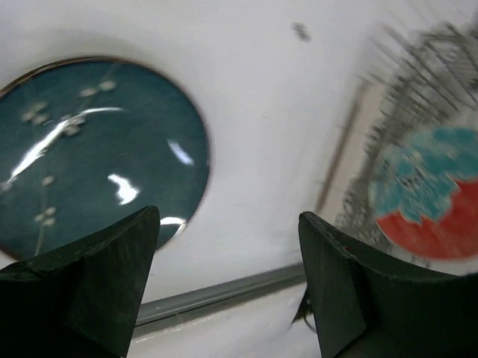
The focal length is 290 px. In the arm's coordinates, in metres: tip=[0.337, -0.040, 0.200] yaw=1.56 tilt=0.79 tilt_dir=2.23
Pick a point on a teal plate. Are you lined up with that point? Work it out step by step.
Teal plate: pixel (103, 141)
Where the gripper would land if lowered straight down: (117, 138)
Offset right in the picture ≈ -0.013 m
Offset up in the picture ≈ -0.001 m
Picture right, in the arm's axes = (cos(yaw), sin(yaw)) = (cos(1.56), sin(1.56)) = (0.011, 1.000)
Picture up, in the arm's axes = (-sin(yaw), cos(yaw)) = (-1.000, 0.011)
Move = offset right · picture right + offset up · picture up = -0.013 · (0.011, 1.000) + (-0.001) · (-1.000, 0.011) = (0.001, -0.013) m
Goal = tip + move = (0.337, -0.040) + (0.001, -0.013) = (0.338, -0.053) m
Length of the move = √(0.001² + (-0.013)²) = 0.013 m
Lined up (within 0.02 m)? 0.013 < 0.02, so yes
